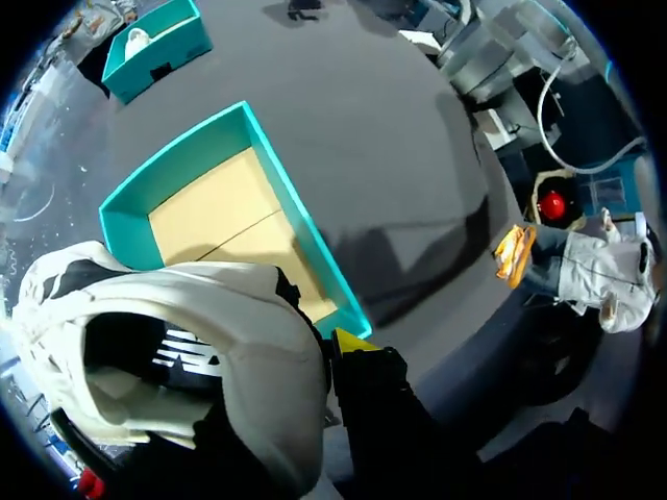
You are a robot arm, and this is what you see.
> Quick one: depth of pixel (307, 196)? Reply in plain English.
Depth: 40.3 centimetres.
> Which sits in front relative to the camera, pixel (328, 270) or pixel (376, 205)? Reply in plain English.
pixel (328, 270)
> I need to know if pixel (222, 170) is closer than 20 centimetres to the camera. Reply YES or NO.
NO
> Find the distance between pixel (375, 211) and the camera. Reply in plain English.
Close to 42.0 centimetres.
> From where this photo was taken, how far away is pixel (434, 211)? Reply in plain English.
It's roughly 43.9 centimetres from the lens.
> How far from the camera would you say pixel (136, 226) is? Reply in plain English.
Looks like 30.2 centimetres.
